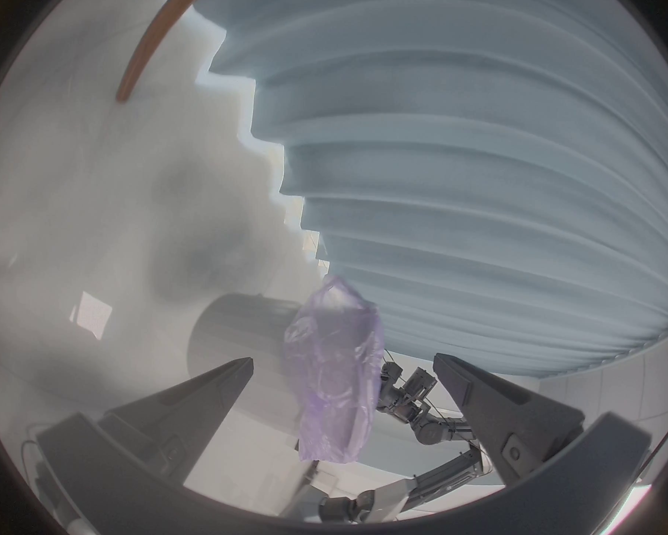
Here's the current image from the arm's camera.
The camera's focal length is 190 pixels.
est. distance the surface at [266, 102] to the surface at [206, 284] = 50.2 centimetres
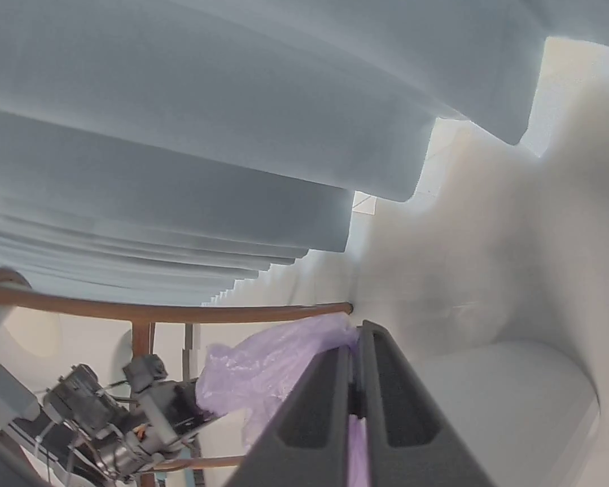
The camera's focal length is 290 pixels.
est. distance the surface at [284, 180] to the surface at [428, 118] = 26.0 centimetres
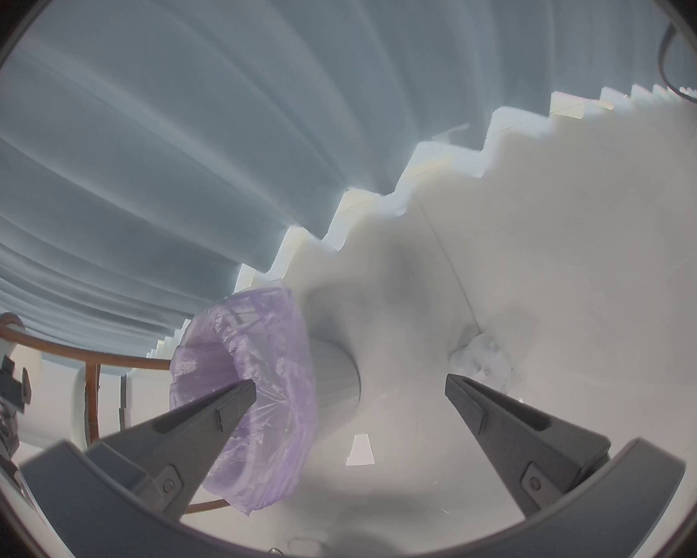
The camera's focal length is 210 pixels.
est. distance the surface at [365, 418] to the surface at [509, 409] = 35.3 centimetres
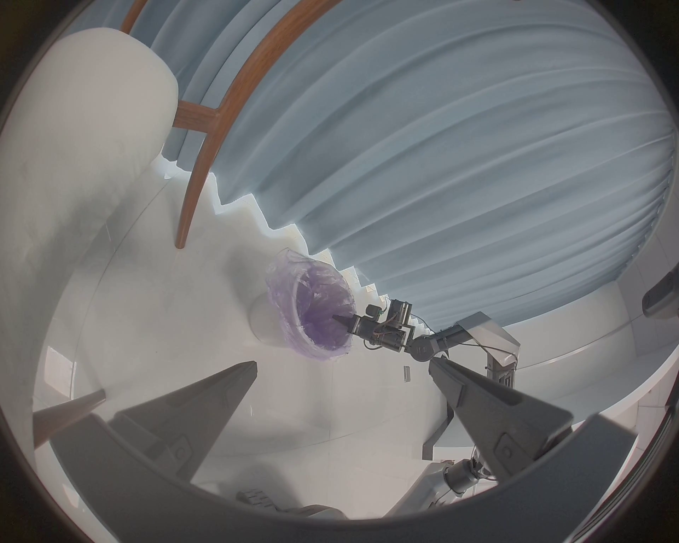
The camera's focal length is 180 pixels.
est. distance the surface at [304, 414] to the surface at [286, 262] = 52.1 centimetres
